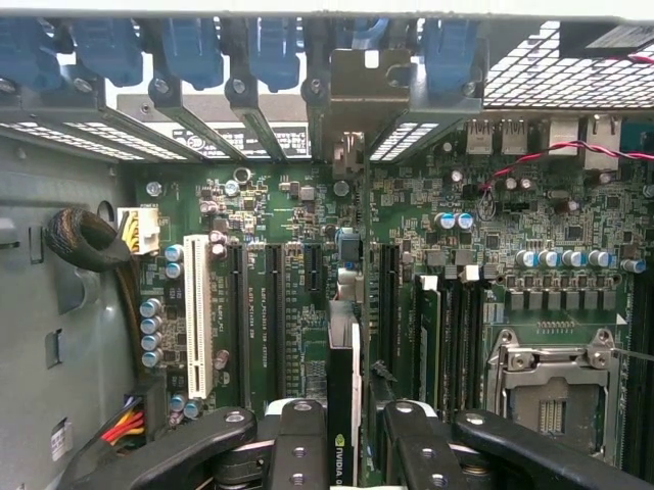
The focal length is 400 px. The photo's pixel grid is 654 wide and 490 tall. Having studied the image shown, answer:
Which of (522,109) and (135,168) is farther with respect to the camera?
(135,168)

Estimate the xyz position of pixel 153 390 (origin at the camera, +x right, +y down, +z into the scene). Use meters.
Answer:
(-0.090, 0.073, 0.208)

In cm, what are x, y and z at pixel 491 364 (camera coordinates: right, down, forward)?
(9.2, 6.4, 22.3)

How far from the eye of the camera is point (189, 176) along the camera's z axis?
214mm

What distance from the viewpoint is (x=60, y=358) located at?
16.5 cm

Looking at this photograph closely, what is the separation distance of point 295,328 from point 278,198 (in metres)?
0.072

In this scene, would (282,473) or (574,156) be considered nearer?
(282,473)

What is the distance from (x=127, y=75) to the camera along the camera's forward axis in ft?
0.324

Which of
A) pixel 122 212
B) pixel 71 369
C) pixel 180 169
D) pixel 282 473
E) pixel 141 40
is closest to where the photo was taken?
pixel 282 473

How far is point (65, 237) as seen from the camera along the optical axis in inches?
6.01

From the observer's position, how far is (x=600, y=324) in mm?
224

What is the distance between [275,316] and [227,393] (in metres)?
0.052

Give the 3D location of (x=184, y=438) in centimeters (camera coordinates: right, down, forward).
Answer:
(-3.2, 4.2, 9.0)

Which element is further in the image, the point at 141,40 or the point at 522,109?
the point at 522,109

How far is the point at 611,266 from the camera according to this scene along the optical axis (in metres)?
0.222

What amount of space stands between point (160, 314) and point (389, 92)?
17.3 cm

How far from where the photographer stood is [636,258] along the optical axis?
0.222m

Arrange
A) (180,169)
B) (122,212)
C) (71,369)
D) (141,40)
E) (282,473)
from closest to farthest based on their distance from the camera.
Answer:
(282,473) → (141,40) → (71,369) → (122,212) → (180,169)

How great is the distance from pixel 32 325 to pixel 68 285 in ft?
0.081

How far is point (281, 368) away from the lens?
0.222m

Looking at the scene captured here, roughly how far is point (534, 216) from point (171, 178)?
19.8cm

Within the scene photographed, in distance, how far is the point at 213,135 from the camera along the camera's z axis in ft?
0.483

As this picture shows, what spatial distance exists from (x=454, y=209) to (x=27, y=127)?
18.9 cm
